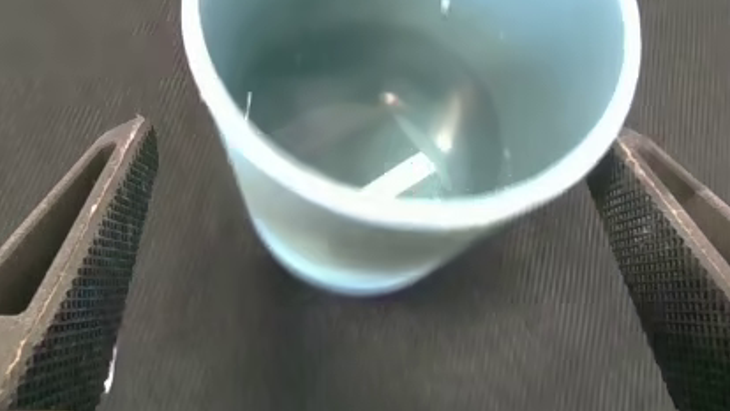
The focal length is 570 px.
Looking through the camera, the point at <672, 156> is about 19.3 centimetres away.
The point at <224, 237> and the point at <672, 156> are 14.6 centimetres apart.
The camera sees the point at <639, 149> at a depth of 10.9 centimetres.
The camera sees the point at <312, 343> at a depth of 16.3 centimetres.
